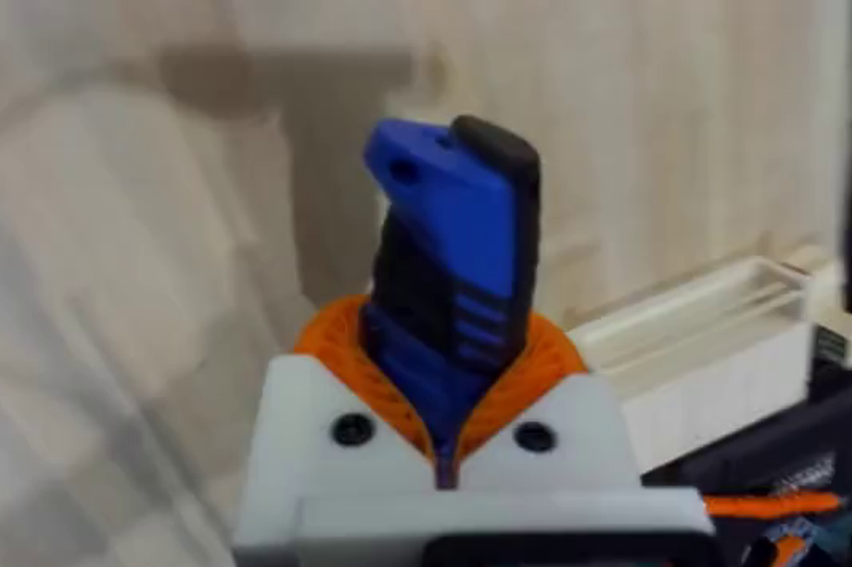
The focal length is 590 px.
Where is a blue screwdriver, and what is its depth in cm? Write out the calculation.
Position in the image: (446, 273)
Opposite edges: (371, 300), (531, 303)
Size in the image = sqrt((531 - 371)**2 + (303 - 300)**2) = 160 px
Real size ~ 4.6 cm
Distance = focal length * real size / size in the image = 590 * 4.6 / 160 = 17.0 cm
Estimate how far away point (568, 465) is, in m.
0.14
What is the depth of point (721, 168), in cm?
41.8
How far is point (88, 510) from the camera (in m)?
0.36
